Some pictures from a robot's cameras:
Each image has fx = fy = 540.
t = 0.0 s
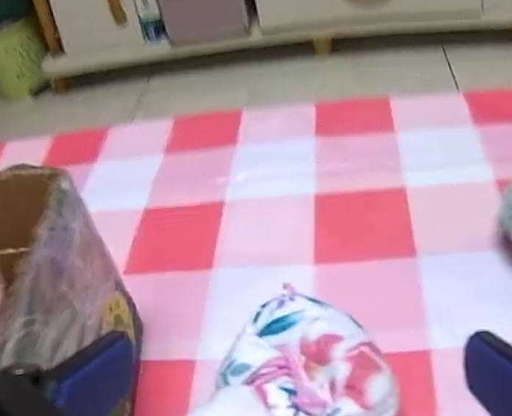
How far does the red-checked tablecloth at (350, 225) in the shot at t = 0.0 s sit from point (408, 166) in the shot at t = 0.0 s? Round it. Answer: 0.06 metres
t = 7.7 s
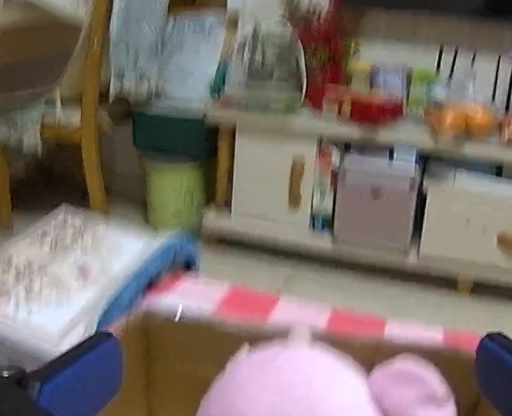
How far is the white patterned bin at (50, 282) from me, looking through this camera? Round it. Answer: 0.52 metres
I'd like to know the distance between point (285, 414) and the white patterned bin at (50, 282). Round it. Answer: 0.37 metres
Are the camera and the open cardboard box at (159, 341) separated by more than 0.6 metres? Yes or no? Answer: no
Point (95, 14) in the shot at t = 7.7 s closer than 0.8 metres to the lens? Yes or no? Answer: no
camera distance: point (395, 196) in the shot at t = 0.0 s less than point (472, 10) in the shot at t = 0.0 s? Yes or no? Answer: yes
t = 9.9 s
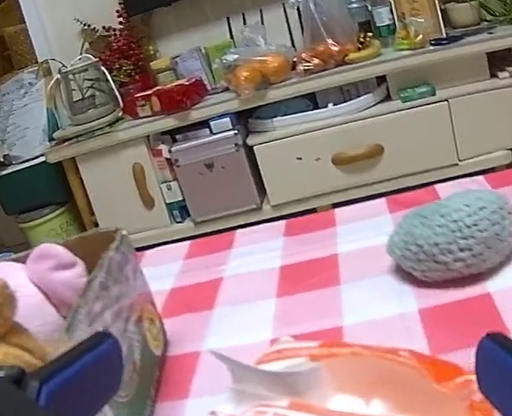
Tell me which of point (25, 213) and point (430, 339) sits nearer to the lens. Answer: point (430, 339)
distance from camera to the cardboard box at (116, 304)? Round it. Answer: 0.31 metres
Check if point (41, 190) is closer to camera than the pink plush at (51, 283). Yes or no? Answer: no
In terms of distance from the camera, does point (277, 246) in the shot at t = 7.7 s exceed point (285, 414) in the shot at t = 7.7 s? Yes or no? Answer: yes
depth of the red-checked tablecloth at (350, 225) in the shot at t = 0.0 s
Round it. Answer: 0.28 metres
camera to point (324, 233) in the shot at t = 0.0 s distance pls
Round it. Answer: 0.28 metres
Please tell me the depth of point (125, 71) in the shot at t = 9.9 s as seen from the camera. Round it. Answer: 1.57 metres
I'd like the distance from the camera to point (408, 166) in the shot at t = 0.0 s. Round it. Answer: 0.31 metres
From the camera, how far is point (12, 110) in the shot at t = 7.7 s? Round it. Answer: 1.44 metres
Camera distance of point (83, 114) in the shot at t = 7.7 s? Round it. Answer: 1.41 metres
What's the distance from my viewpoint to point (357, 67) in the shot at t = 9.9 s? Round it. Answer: 1.30 metres
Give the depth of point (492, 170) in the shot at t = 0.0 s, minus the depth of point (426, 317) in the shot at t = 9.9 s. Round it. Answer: -0.05 metres
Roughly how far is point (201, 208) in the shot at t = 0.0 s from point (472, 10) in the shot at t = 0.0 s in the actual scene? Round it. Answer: 1.05 metres
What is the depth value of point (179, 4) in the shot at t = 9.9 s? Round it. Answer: 1.56 metres
